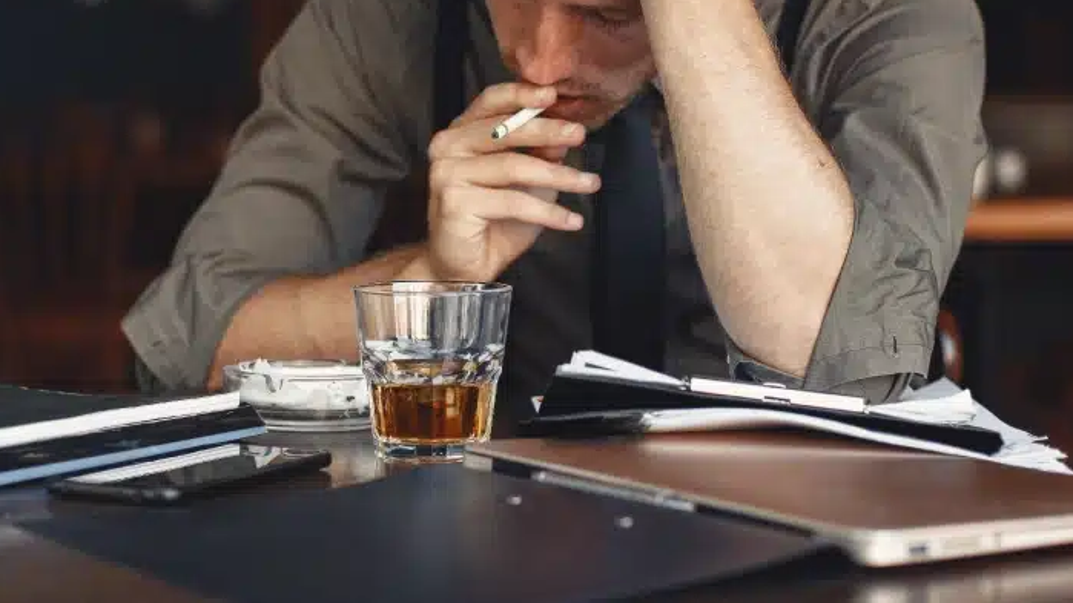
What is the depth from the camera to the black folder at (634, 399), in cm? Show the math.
Opposite edges: (536, 411), (997, 432)
Real span across the view ≈ 25.4 cm
Span in pixels = √((997 - 536)² + (432 - 411)²) = 461 px
Focal length ≈ 2000 px
Distance from the camera = focal length × real span / span in pixels = 2000 × 25.4 / 461 = 110.2 cm
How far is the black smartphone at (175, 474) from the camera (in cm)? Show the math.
Opposite edges: (86, 499), (325, 450)
Real span across the view ≈ 12.3 cm
Span in pixels = √((325 - 86)² + (499 - 450)²) = 244 px
Distance from the camera = focal length × real span / span in pixels = 2000 × 12.3 / 244 = 100.8 cm
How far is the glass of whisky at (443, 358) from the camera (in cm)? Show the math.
Opposite edges: (433, 282), (433, 458)
Real span across the view ≈ 10.0 cm
Span in pixels = 458 - 282 = 176 px
Distance from the camera = focal length × real span / span in pixels = 2000 × 10.0 / 176 = 113.6 cm
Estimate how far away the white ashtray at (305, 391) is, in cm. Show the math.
Opposite edges: (226, 390), (368, 392)
Real span across the view ≈ 9.0 cm
Span in pixels = √((368 - 226)² + (392 - 390)²) = 142 px
Distance from the camera = focal length × real span / span in pixels = 2000 × 9.0 / 142 = 126.8 cm
